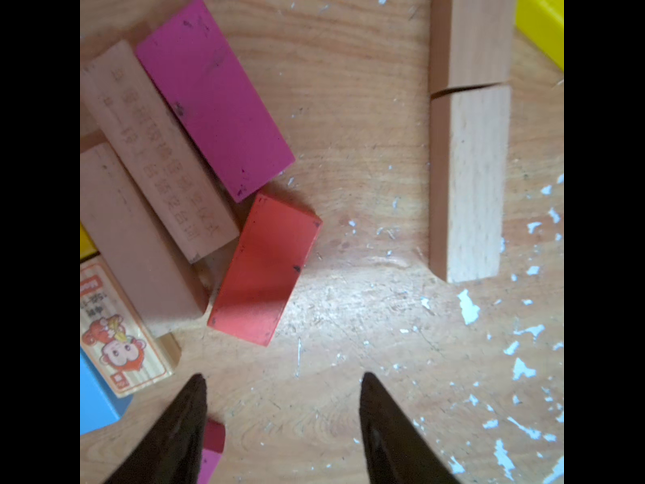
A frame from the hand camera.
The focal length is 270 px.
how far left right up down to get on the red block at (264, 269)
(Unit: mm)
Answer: The horizontal and vertical correction to target the red block at (264, 269) is 8 millimetres to the left and 23 millimetres up.
